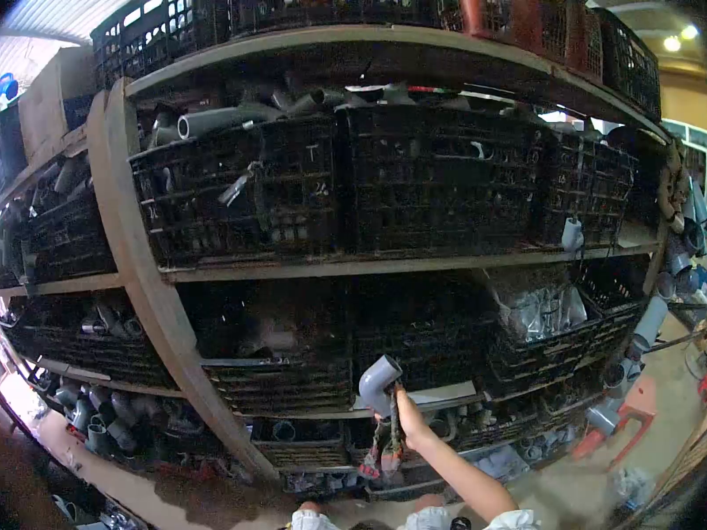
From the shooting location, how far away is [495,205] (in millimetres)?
347

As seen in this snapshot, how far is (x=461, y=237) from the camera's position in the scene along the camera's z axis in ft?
1.195

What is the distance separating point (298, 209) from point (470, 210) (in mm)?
233

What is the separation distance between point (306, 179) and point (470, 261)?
263mm

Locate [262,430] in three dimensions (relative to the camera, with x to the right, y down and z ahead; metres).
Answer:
(-0.241, 0.449, 0.608)

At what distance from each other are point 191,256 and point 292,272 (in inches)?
6.21

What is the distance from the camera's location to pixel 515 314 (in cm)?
50.9

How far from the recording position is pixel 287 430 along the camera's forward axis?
61.9 centimetres

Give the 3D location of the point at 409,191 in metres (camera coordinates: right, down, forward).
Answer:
(0.073, -0.094, 0.338)

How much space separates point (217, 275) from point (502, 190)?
0.454 metres

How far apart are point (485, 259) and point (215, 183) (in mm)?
400

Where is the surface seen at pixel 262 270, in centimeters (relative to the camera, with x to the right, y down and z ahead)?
(-13.4, 0.8, 38.5)

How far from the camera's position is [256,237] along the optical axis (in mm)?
348

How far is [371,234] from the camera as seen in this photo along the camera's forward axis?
35.6cm

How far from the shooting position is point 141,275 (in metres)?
0.384

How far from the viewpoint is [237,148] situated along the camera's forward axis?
289 mm

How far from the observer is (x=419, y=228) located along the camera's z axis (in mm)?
357
